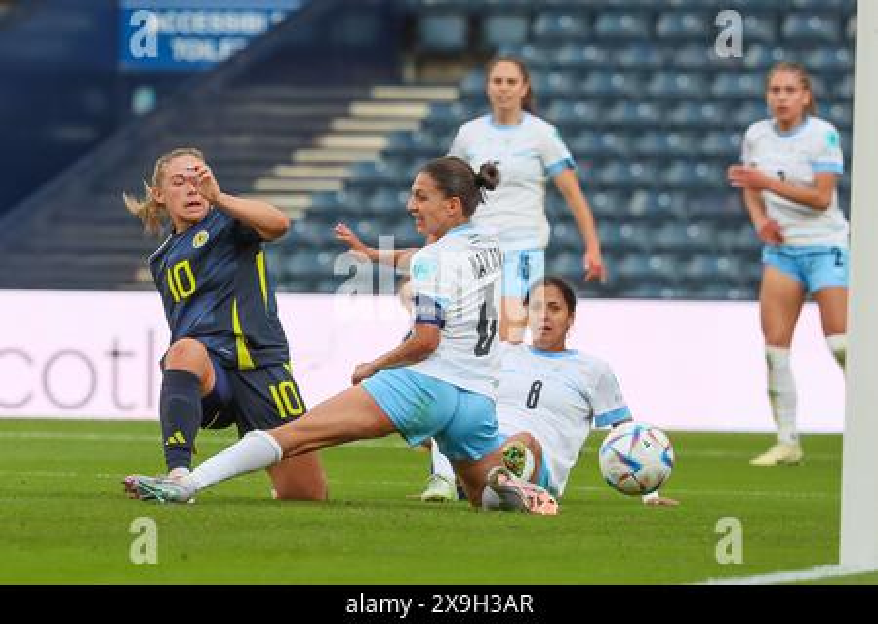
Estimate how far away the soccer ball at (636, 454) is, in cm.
942.2
